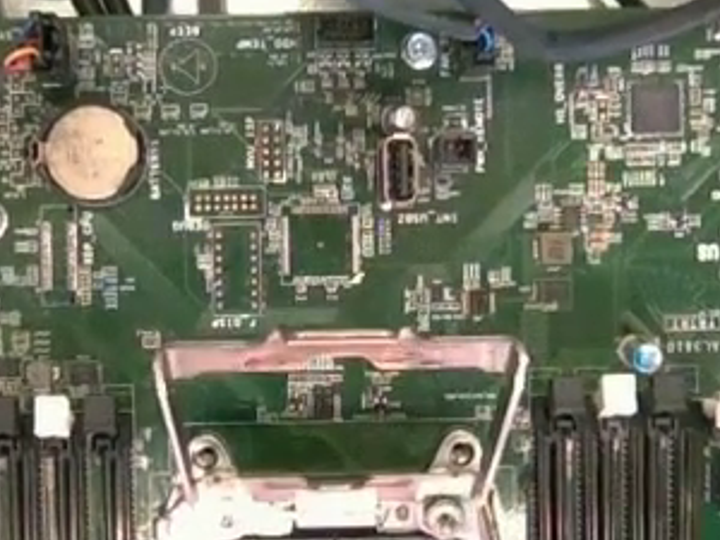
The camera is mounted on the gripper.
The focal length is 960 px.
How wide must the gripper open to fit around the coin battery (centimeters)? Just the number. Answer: 2.3
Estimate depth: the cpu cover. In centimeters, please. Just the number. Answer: 20.8
